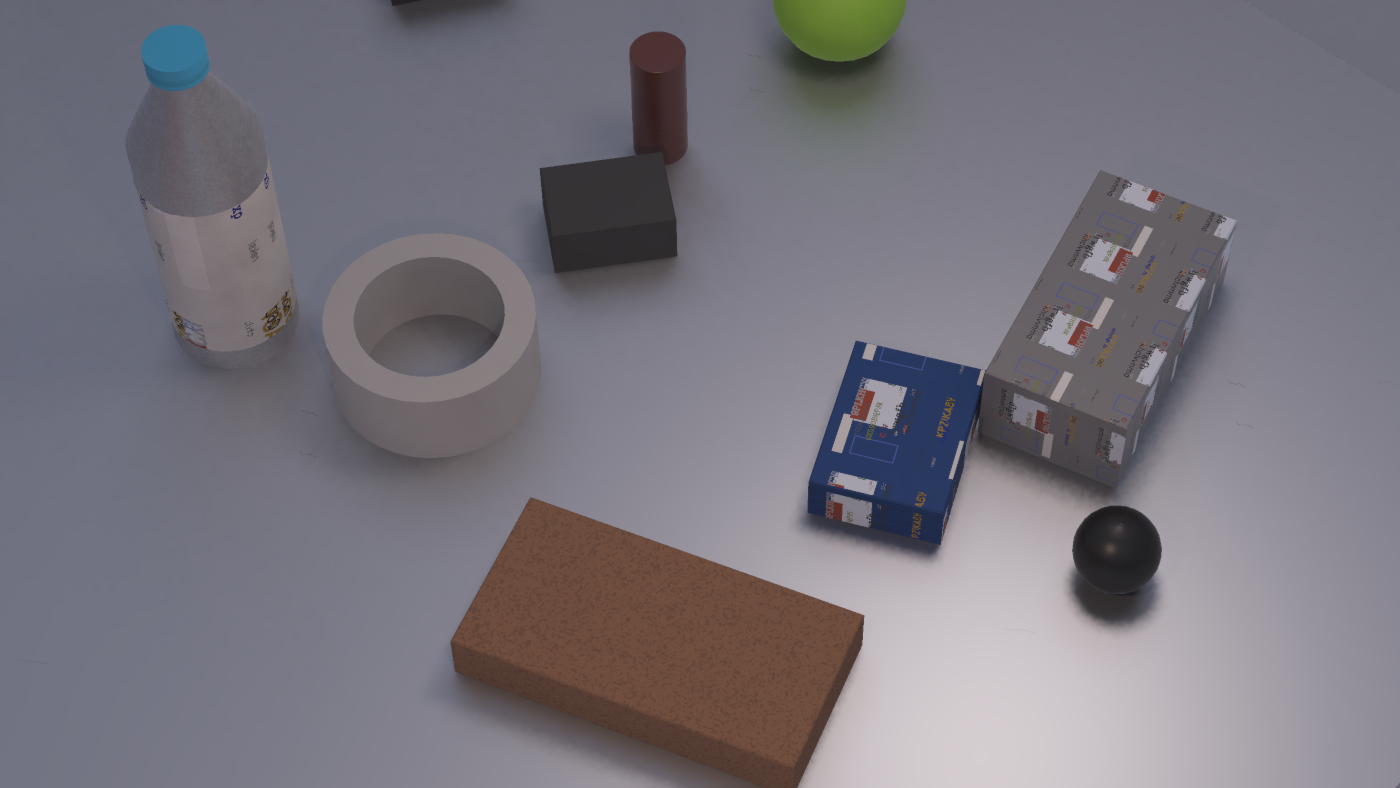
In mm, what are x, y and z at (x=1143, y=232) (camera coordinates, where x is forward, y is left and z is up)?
(1449, -226, 82)

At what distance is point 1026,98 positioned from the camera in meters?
1.57

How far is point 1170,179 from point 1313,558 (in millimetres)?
248

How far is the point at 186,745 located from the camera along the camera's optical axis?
52.72 inches

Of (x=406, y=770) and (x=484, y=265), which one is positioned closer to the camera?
(x=406, y=770)

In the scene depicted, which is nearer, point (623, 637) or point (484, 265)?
point (623, 637)

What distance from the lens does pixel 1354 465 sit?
142.6 centimetres

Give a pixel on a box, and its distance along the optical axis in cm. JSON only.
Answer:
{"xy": [659, 645], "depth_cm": 133.5}

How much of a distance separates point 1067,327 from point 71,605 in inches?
20.01

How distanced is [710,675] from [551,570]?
0.314 ft

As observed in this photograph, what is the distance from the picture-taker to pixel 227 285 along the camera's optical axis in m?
1.42

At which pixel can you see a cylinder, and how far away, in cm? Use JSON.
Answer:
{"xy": [659, 95], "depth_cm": 150.1}

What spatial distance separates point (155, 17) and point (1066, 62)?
0.52 metres

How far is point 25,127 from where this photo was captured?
61.74 inches

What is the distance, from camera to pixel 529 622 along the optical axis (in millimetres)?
1343

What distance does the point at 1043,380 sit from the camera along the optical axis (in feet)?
4.58

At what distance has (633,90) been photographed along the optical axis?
151.0 centimetres

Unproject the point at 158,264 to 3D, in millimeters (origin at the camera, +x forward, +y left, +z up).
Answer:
(1423, 271, 65)
